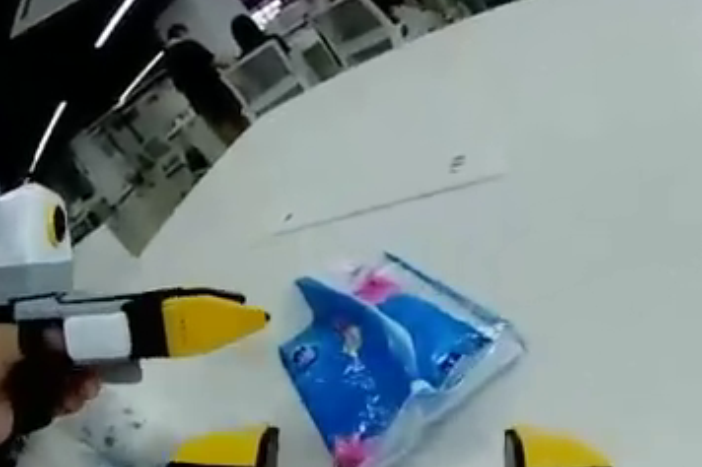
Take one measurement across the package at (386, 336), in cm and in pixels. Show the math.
Physical span ≈ 11.1 cm
Edge pixels: (306, 407), (446, 285)
Apparent span = sqrt((446 - 306)^2 + (407 - 285)^2) = 186 px
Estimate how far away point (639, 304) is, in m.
0.170
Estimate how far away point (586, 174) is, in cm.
25.4
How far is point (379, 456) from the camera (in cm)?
16.8
